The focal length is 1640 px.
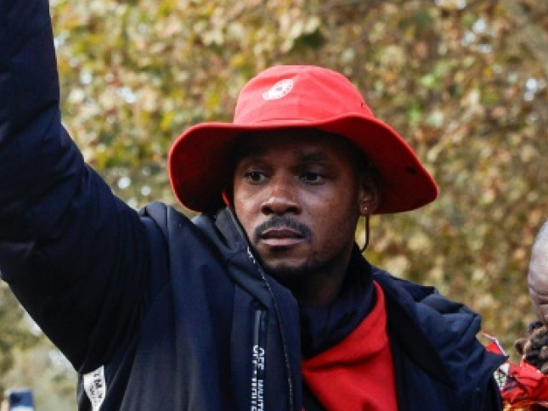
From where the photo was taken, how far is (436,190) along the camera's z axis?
3.71 m

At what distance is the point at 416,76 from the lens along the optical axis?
523 inches

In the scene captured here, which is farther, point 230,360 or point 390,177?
point 390,177

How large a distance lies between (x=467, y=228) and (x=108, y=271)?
438 inches

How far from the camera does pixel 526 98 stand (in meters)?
13.1

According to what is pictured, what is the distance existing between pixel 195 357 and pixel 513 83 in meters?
10.4

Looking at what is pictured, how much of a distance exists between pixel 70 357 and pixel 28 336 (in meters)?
17.8

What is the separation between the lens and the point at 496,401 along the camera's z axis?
3.40 m

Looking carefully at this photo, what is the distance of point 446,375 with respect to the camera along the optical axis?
3.34 metres

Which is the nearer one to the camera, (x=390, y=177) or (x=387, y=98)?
(x=390, y=177)

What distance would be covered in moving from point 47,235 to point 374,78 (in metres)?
10.2

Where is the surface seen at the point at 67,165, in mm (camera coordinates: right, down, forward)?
(-360, -70, 2861)

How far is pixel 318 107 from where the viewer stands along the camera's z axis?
3319 mm

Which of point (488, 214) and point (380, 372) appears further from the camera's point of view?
point (488, 214)

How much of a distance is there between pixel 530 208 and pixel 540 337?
922cm

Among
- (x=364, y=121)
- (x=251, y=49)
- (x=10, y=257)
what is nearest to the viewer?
(x=10, y=257)

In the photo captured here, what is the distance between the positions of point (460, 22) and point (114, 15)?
2803 mm

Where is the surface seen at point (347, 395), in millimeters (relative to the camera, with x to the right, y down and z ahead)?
(142, 369, 3202)

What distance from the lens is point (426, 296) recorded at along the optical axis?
3.72 m

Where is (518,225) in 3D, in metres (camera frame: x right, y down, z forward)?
(2.04, 0.17, 13.72)

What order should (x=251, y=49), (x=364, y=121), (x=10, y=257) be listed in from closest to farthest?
1. (x=10, y=257)
2. (x=364, y=121)
3. (x=251, y=49)

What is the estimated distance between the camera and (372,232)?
1289cm

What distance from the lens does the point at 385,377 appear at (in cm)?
332
